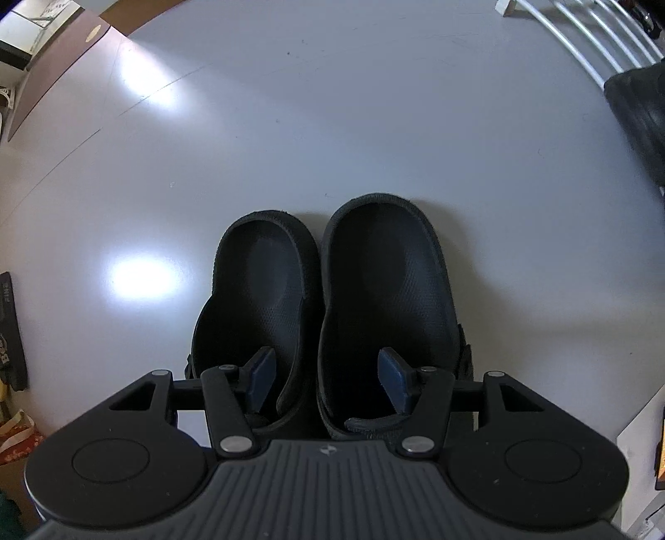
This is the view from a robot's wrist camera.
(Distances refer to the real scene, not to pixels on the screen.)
Euclidean point column 400, row 56–point column 146, row 384:
34.2 cm
Euclidean point column 181, row 241–point column 306, row 141:
16.8 cm
Euclidean point column 171, row 360–point column 142, row 112:
33.2 cm
